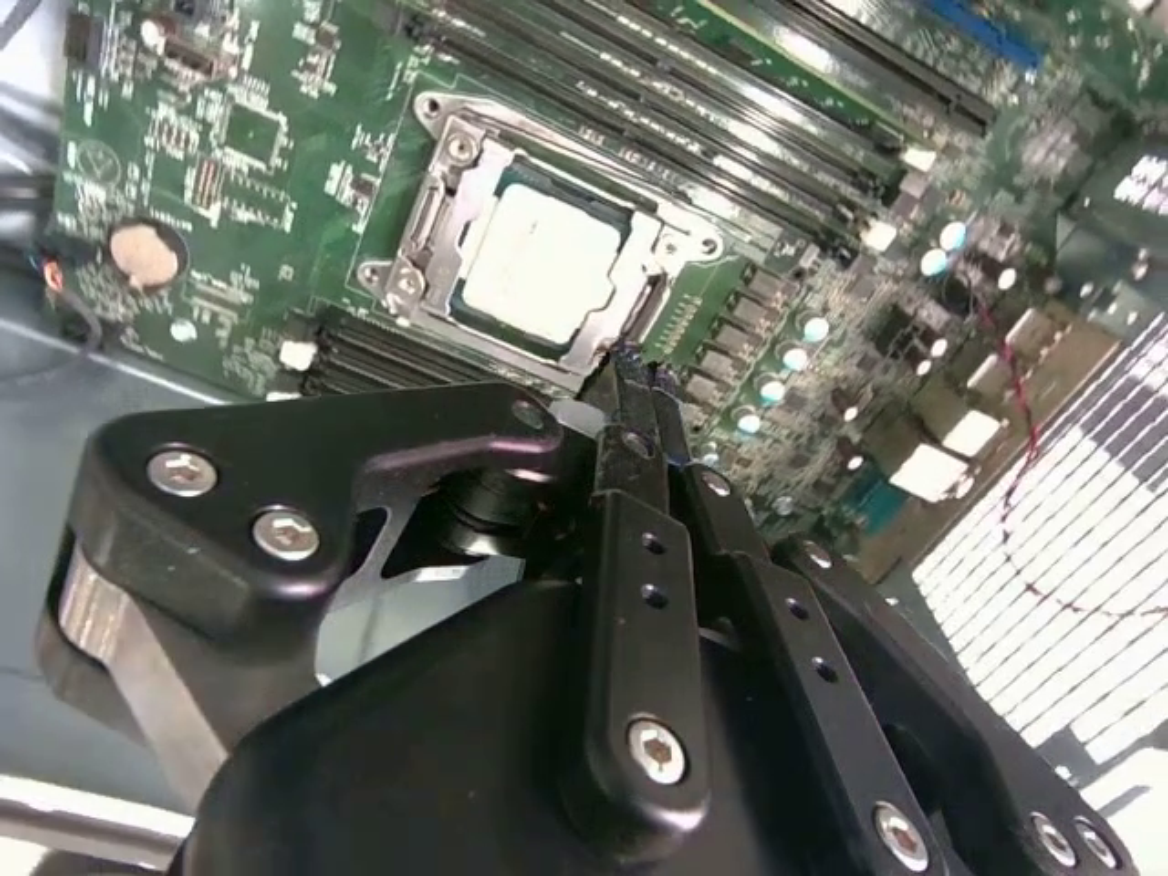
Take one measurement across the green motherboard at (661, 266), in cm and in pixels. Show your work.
Real size ~ 31.7 cm
Endpoints: (70, 266), (1059, 266)
Size in pixels = 1059 - 70 = 989 px
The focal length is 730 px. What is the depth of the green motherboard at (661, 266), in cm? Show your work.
Depth = focal length * real size / size in pixels = 730 * 31.7 / 989 = 23.4 cm
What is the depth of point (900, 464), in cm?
24.5
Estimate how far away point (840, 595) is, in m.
0.11
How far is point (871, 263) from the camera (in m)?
0.22
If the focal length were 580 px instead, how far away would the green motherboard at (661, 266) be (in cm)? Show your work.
Depth = focal length * real size / size in pixels = 580 * 31.7 / 989 = 18.6 cm
